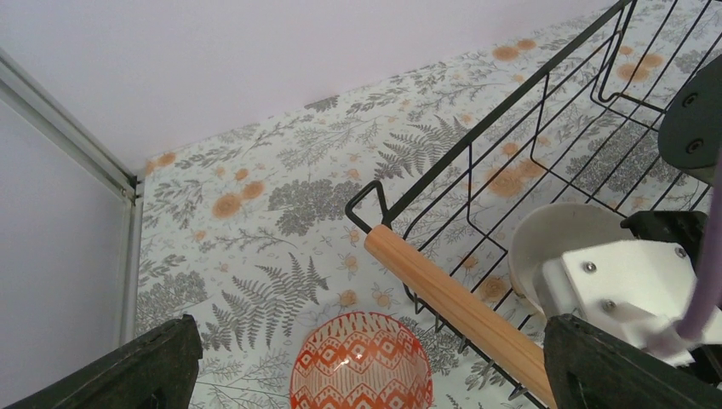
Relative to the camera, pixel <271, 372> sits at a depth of 0.37 m.
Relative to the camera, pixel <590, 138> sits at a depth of 0.47 m.
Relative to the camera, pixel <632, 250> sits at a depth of 0.19 m.
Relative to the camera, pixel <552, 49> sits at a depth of 0.58 m.
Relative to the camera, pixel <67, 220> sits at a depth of 0.45 m.
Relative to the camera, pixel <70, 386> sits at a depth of 0.06 m.
